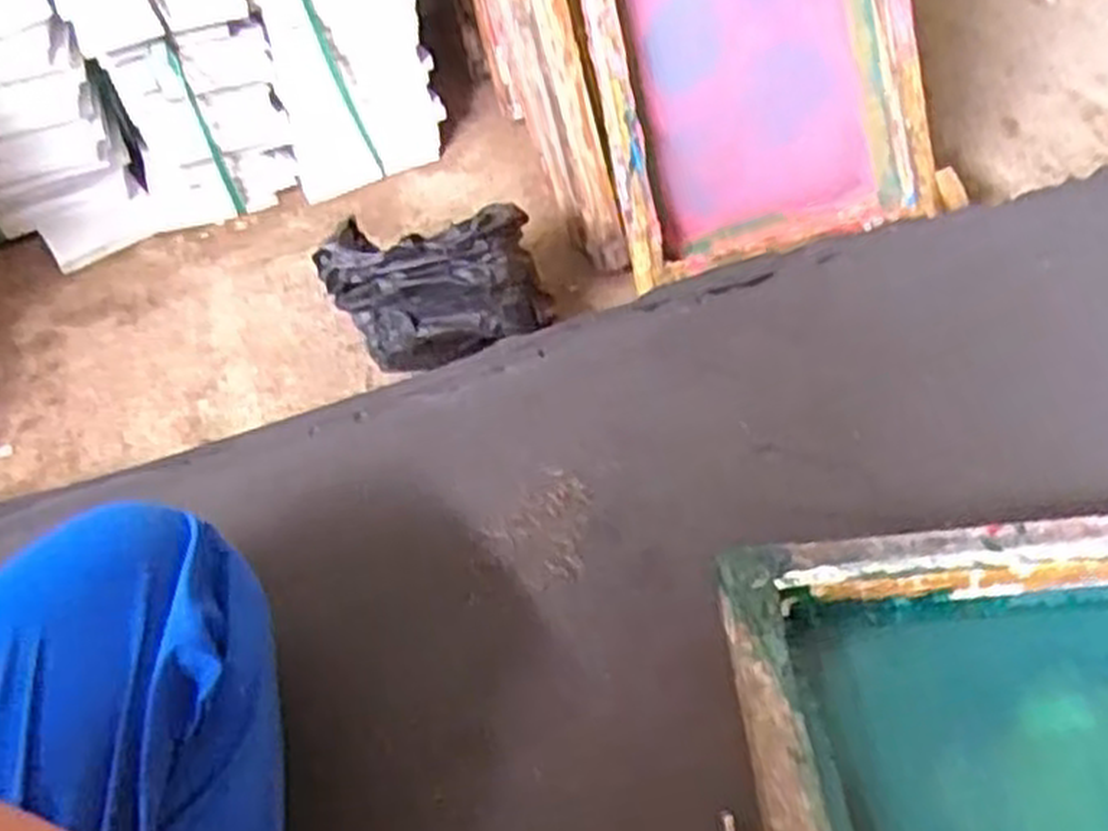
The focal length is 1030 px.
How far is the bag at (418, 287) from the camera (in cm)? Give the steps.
Opposite edges: (318, 277), (529, 219)
Actual size ≈ 18.5 cm
Apparent size = √((529 - 318)² + (277 - 219)²) = 219 px
Depth = focal length × actual size / apparent size = 1030 × 18.5 / 219 = 87.0 cm
